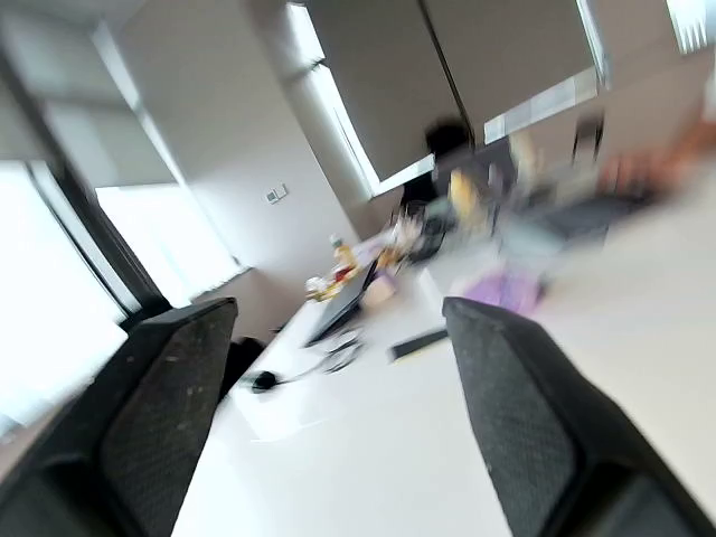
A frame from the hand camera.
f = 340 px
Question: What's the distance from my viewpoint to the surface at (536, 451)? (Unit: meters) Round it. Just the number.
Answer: 0.06

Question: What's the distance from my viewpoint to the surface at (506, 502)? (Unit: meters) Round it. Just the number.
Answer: 0.07

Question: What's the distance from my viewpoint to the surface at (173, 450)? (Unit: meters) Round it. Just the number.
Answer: 0.07

